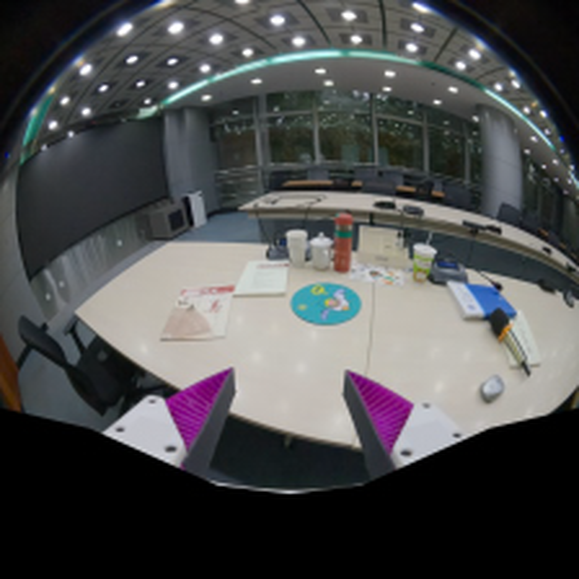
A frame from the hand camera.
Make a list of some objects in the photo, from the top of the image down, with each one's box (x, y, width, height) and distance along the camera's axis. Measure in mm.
- black chair: [308, 168, 20, 13]; 4160 mm
- black chair: [362, 178, 33, 18]; 2399 mm
- black chair: [416, 181, 18, 21]; 2498 mm
- black chair: [442, 184, 31, 28]; 2308 mm
- red bottle: [333, 215, 21, 59]; 785 mm
- white cup: [287, 230, 21, 39]; 844 mm
- white lidded mug: [310, 233, 23, 36]; 827 mm
- green and white cup: [414, 243, 23, 39]; 698 mm
- white paper booklet: [235, 261, 55, 36]; 852 mm
- white paper booklet: [349, 264, 54, 23]; 855 mm
- round teal mat: [292, 282, 70, 44]; 703 mm
- blue and white book: [447, 282, 70, 36]; 596 mm
- white paper booklet: [160, 284, 75, 57]; 691 mm

